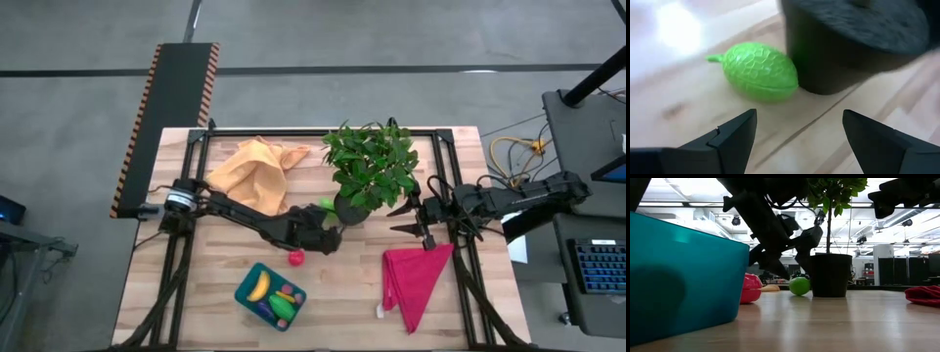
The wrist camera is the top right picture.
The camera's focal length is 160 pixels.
The lateral offset of the green toy fruit at (759, 72) from the gripper fingertips is 0.034 meters left.
Along the tool axis, the green toy fruit at (759, 72) sits beyond the tool tip by 0.040 meters.
